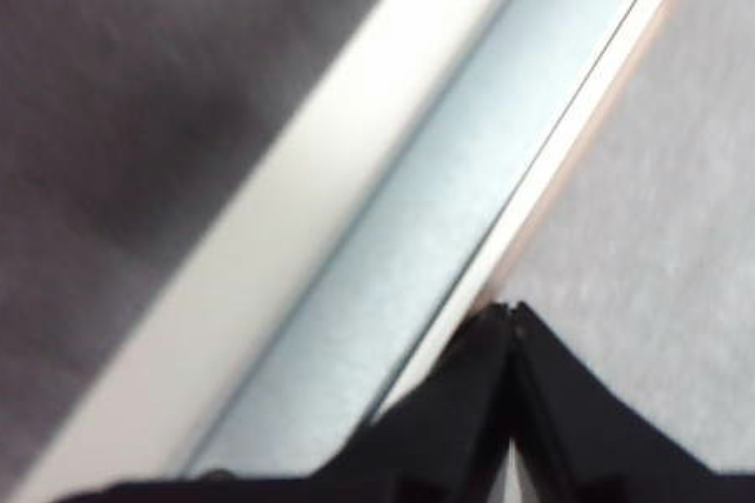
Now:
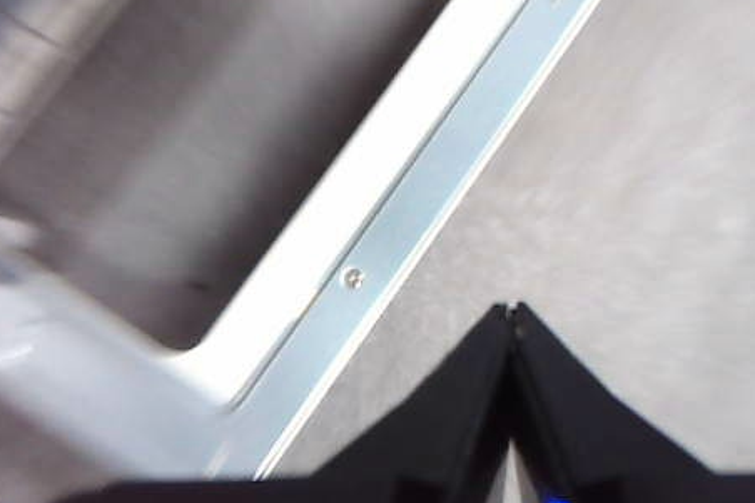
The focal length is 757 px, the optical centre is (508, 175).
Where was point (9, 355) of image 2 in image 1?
out of view
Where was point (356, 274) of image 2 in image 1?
hidden
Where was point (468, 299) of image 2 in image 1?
hidden
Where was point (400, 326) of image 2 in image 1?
hidden
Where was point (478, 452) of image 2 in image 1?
on the gripper
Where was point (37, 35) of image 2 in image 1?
out of view
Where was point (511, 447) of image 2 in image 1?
on the gripper
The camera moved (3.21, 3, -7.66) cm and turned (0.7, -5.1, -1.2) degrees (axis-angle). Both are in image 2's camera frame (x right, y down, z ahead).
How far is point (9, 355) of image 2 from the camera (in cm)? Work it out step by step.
In image 1: out of view, so can't triangulate
Estimated depth ≈ 23.5 cm
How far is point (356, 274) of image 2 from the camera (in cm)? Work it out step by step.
In image 1: hidden, so can't triangulate
Estimated depth ≈ 24.8 cm
